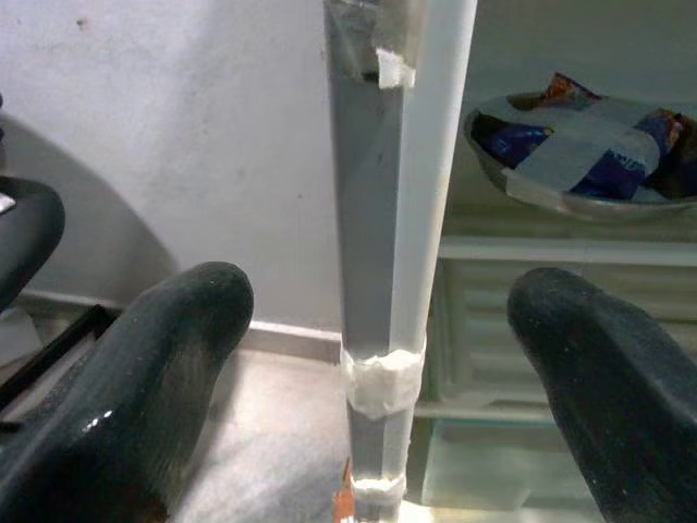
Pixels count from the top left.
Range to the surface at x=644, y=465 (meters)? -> 0.061
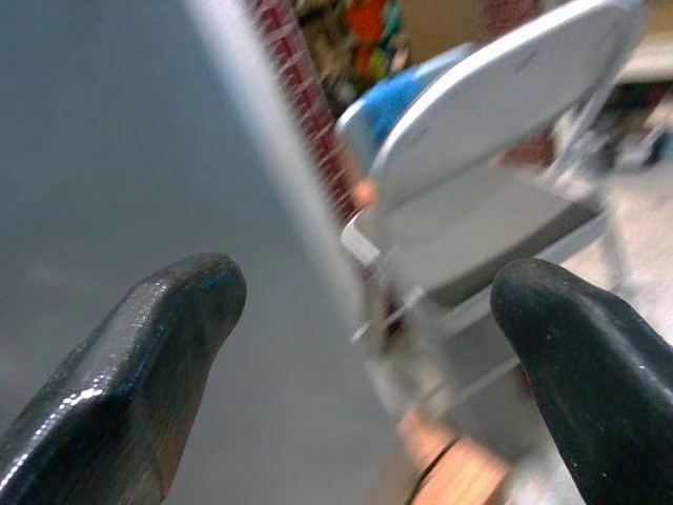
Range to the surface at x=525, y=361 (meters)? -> 0.091
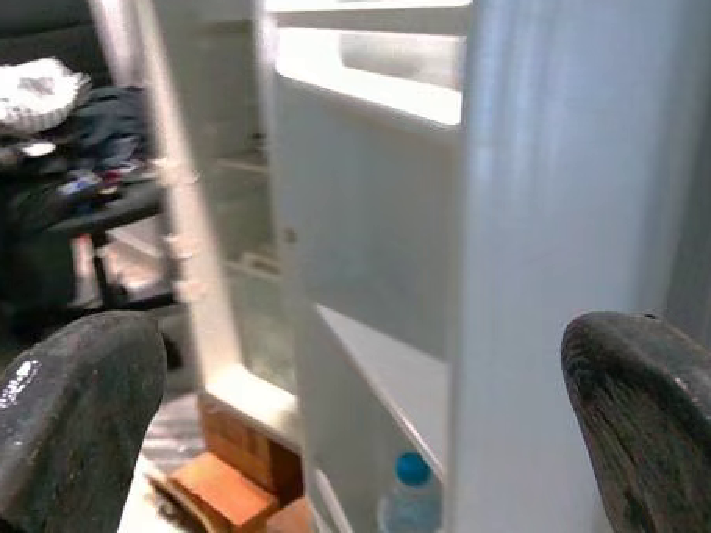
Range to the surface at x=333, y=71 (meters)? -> 0.474
